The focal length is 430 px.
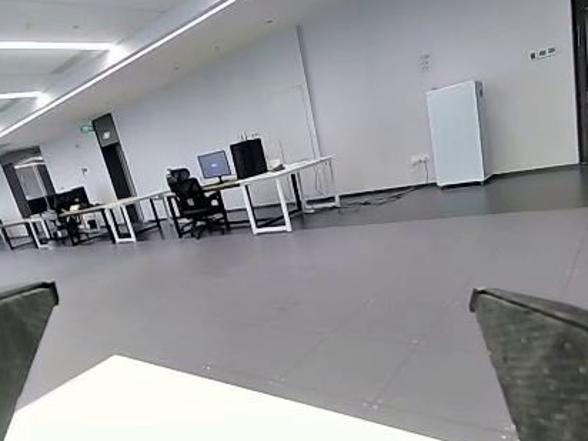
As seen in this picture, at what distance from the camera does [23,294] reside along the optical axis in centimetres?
8.0

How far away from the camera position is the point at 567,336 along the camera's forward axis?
0.07m

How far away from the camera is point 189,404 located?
567 millimetres

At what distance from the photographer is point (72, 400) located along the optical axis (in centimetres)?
64.9

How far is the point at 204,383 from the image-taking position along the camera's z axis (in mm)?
618

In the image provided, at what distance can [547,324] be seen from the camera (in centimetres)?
7.2
